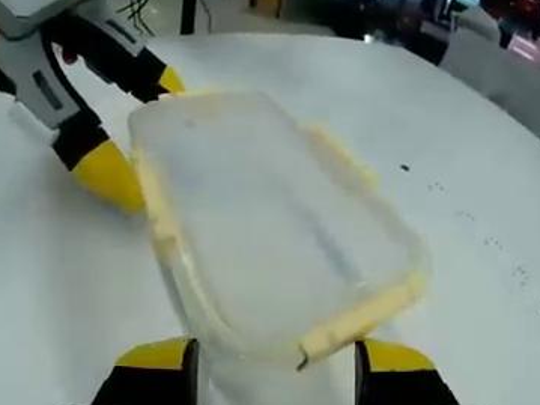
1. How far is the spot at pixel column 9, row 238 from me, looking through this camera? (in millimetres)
Roughly 172 millimetres.
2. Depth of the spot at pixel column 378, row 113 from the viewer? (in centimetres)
41 centimetres from the camera.
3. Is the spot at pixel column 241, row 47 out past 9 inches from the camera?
yes
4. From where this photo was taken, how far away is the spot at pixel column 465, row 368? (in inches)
6 inches, roughly.
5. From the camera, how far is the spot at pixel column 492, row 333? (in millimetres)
Around 178 millimetres.
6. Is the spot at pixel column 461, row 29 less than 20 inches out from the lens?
no
